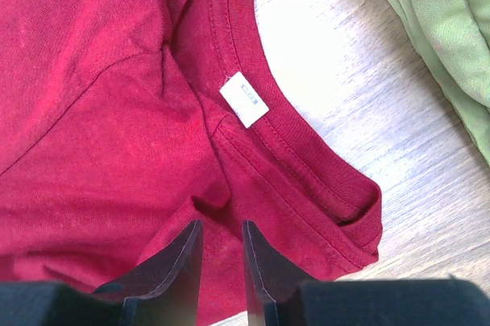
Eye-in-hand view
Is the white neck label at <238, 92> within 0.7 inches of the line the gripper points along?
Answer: No.
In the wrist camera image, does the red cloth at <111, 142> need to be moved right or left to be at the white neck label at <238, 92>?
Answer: Right.
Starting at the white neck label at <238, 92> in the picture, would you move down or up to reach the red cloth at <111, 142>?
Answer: Down.
